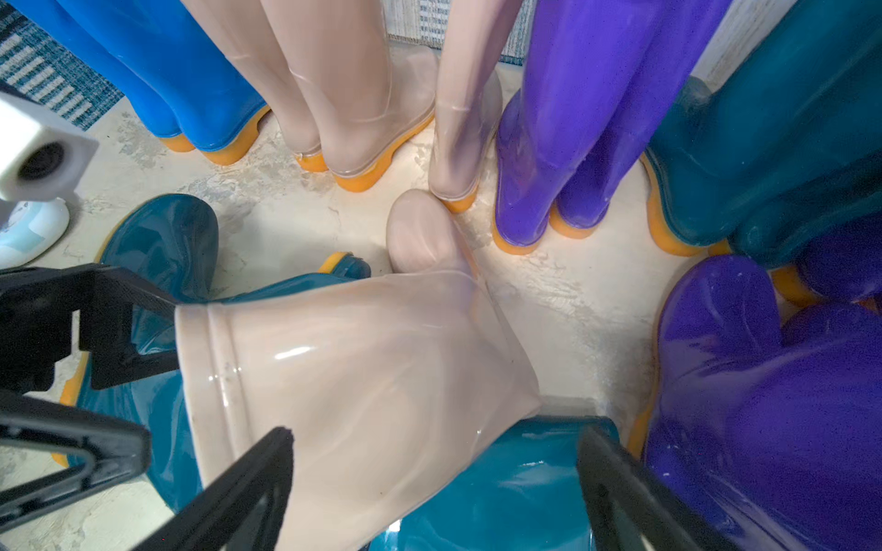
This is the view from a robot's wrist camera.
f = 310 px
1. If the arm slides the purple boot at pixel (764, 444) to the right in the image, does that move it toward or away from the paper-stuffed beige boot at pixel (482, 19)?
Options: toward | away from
away from
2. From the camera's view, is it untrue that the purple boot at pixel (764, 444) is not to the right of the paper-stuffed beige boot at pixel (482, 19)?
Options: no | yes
yes
